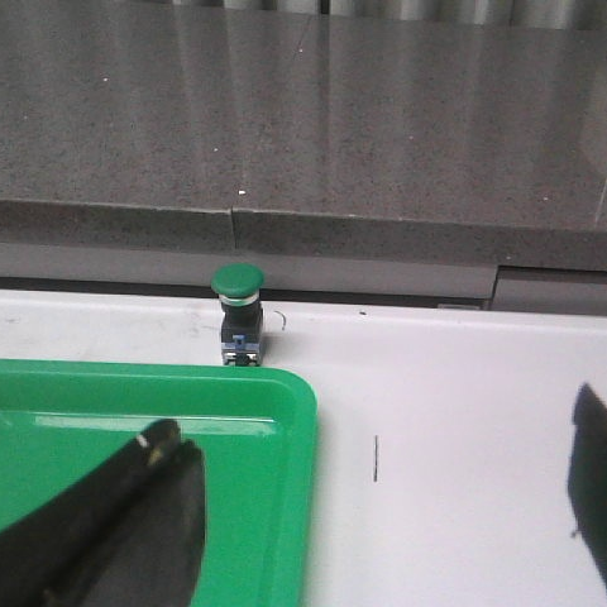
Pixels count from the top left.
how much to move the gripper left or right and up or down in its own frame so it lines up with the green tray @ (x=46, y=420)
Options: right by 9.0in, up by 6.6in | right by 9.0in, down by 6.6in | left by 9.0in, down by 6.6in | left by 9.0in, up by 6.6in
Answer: left by 9.0in, down by 6.6in
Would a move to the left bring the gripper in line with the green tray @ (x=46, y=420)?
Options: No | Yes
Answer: Yes
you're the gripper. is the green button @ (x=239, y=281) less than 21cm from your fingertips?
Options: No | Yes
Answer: No
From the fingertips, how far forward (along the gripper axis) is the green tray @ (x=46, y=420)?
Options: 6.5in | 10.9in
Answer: 10.9in
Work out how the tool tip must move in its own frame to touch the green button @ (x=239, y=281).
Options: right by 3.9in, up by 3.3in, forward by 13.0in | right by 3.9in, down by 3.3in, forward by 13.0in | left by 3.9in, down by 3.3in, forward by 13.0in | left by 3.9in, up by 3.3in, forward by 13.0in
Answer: left by 3.9in, down by 3.3in, forward by 13.0in
